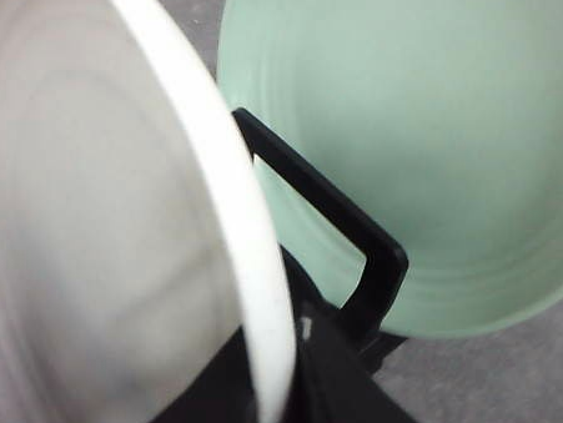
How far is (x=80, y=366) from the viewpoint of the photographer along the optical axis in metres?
0.19

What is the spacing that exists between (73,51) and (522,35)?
16.0 centimetres

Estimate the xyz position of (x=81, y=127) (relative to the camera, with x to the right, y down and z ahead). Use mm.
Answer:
(-56, -24, 159)

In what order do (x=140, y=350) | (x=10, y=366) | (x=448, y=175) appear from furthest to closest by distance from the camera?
(x=448, y=175)
(x=10, y=366)
(x=140, y=350)

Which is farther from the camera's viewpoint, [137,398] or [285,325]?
[137,398]

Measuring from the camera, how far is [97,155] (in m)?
0.16

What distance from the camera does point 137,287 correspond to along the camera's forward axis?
0.16 meters

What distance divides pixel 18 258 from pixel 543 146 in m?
0.20

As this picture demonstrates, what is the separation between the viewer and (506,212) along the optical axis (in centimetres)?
22.3

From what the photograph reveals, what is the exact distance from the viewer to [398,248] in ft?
0.71

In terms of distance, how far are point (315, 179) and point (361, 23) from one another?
0.08m

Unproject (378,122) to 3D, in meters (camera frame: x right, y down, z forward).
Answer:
(0.045, -0.041, 0.261)

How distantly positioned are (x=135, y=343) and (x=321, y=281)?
12.2 centimetres

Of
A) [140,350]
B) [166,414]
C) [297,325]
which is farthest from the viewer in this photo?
[140,350]

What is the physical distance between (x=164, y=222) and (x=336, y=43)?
0.528ft

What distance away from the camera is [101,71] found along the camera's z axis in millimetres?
144

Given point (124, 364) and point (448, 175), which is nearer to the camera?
point (124, 364)

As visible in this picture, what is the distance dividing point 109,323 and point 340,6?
17.8cm

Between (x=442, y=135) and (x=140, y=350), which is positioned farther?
(x=442, y=135)

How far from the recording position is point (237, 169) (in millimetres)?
89

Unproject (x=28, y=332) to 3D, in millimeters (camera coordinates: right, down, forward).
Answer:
(-94, 45, 213)

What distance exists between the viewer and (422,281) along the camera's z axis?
243 millimetres

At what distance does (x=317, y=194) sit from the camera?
0.24 metres
